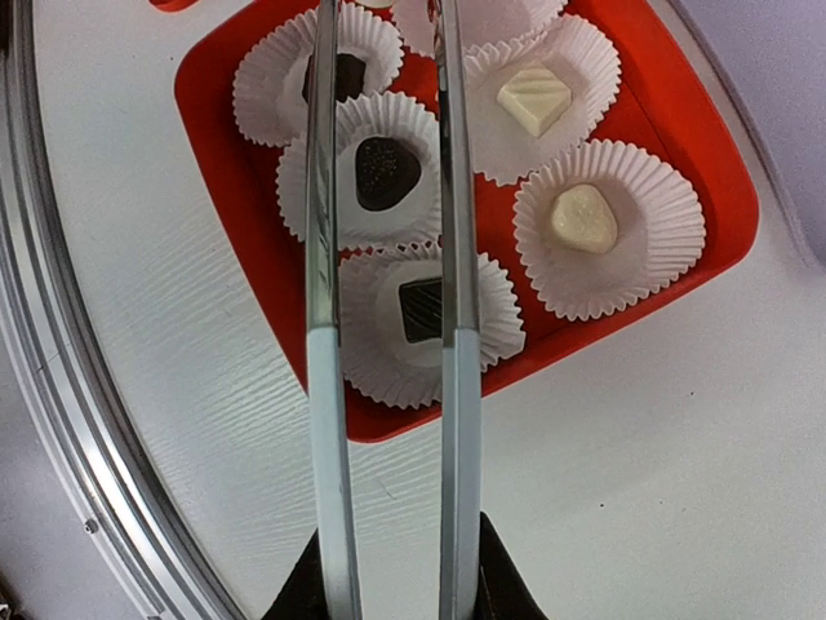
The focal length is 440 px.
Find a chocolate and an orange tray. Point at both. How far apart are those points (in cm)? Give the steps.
Chocolate: at (389, 168), depth ≈ 18.3 cm
Orange tray: at (664, 113), depth ≈ 15.5 cm
Difference in the image plane ≈ 12.0 cm
Depth difference = 18.3 − 15.5 = 2.8 cm
Distance = √(difference in the image plane² + depth difference²) = √(12.0² + 2.8²) = 12.3 cm
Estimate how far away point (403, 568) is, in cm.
22.2
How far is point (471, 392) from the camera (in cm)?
6.3
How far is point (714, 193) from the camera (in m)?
0.146
